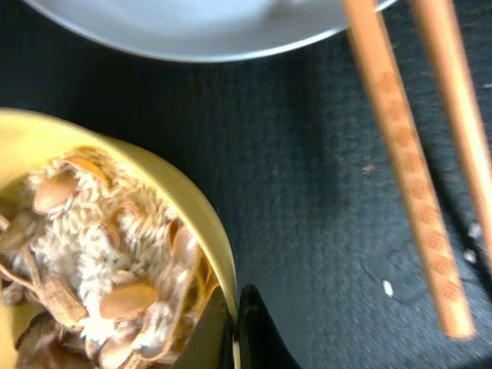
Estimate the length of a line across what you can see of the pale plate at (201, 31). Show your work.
Actual size ~ 7.8 cm
Edge pixels: (73, 31), (339, 31)
Size in the image = 339 - 73 = 266 px
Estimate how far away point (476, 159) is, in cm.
9.7
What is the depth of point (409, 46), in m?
0.111
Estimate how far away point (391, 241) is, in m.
0.127
